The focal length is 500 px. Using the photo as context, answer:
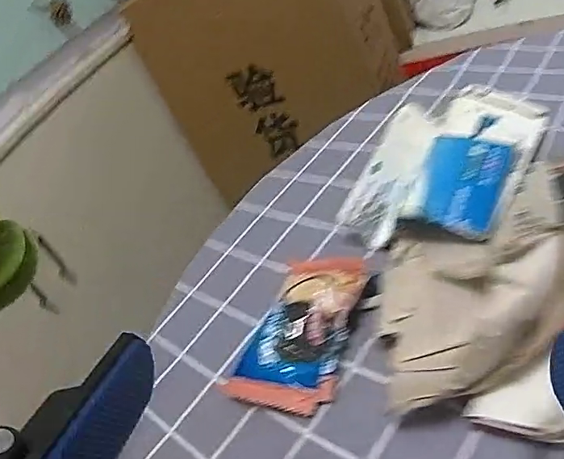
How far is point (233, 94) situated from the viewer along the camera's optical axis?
1.020 metres

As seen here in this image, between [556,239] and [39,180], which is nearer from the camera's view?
[556,239]

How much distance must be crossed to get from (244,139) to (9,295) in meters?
0.947

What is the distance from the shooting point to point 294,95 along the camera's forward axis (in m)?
0.984

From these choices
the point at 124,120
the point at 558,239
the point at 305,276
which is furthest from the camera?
the point at 124,120

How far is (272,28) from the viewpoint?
2.917 ft

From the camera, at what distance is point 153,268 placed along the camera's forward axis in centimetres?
103.0

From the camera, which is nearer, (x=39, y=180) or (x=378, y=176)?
(x=378, y=176)

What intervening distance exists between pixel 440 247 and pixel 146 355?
0.158m

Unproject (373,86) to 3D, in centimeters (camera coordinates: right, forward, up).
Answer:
(17.7, 93.5, 28.0)

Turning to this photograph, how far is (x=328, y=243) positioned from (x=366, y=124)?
5.18 inches

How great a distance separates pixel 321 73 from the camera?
0.937m

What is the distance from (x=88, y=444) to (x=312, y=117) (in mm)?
973

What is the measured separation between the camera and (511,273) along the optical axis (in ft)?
0.481

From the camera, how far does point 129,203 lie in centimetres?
98.9

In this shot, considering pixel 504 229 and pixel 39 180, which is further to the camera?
pixel 39 180

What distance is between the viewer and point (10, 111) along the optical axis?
2.803ft

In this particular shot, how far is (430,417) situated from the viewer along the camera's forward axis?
188mm

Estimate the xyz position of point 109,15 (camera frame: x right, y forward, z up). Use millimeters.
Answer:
(-435, 1082, 504)

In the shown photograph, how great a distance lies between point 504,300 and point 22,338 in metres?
0.788

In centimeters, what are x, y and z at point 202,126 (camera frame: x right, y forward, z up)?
(-18.4, 110.4, 23.0)

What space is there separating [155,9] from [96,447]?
3.233 feet

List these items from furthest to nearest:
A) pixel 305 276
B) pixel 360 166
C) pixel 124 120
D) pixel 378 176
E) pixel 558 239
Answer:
1. pixel 124 120
2. pixel 360 166
3. pixel 378 176
4. pixel 305 276
5. pixel 558 239
